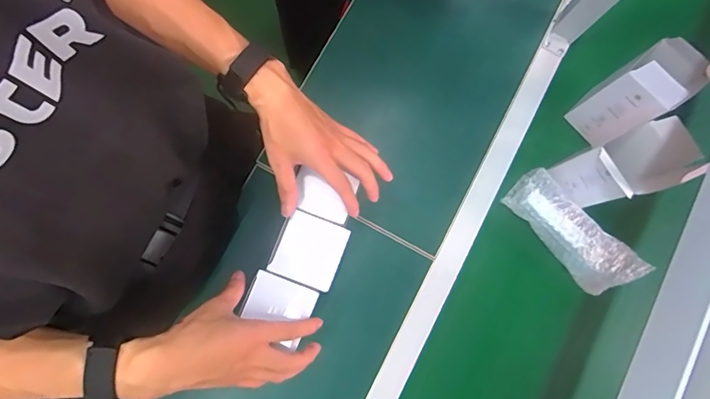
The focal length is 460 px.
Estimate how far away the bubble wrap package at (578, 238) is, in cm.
67.1
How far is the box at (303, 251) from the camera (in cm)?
50.5
